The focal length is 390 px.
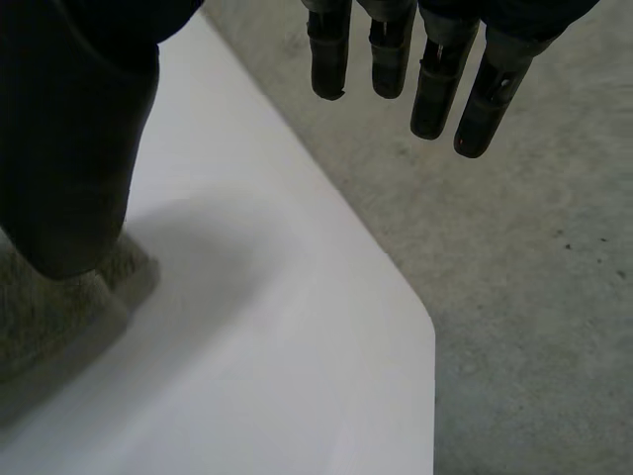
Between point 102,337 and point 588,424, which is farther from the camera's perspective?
point 588,424

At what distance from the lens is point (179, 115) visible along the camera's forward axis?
0.358 metres

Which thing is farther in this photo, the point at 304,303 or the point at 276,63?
the point at 276,63

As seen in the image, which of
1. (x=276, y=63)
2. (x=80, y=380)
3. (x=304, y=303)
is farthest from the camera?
(x=276, y=63)

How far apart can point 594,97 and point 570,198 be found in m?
0.121

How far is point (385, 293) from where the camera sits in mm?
495

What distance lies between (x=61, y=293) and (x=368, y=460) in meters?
0.239

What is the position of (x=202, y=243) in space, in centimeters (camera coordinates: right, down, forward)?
(-8.1, 0.7, 28.4)

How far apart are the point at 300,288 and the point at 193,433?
172 millimetres

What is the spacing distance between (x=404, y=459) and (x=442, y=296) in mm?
299

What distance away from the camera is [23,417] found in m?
0.148

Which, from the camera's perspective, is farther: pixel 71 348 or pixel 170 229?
pixel 170 229

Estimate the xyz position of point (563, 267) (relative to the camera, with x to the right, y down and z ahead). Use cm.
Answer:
(33.7, 4.5, 52.1)

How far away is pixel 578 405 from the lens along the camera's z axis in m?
0.585

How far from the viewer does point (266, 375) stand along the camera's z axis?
0.254 meters

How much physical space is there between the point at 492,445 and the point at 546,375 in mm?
172

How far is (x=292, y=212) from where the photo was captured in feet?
1.405

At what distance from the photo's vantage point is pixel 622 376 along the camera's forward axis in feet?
1.802

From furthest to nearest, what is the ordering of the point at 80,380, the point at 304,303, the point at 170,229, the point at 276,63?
the point at 276,63 > the point at 304,303 > the point at 170,229 > the point at 80,380

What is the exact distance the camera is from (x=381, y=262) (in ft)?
1.808

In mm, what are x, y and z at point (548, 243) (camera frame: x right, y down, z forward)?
(314, 13, 515)

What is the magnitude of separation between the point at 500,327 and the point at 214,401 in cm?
49.6

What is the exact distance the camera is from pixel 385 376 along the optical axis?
1.238ft
